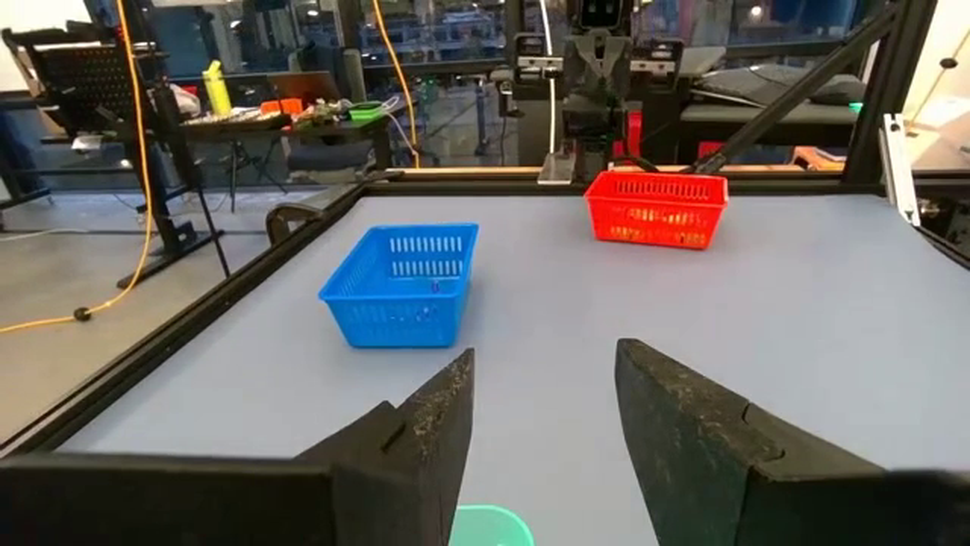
Q: Planning a pinch grasp: is the blue tray located at (399, 320) narrower than the 5 centimeters finger gap?
A: Nope.
Q: From the camera, how far is the blue tray located at (399, 320)?
A: 38.6 centimeters.
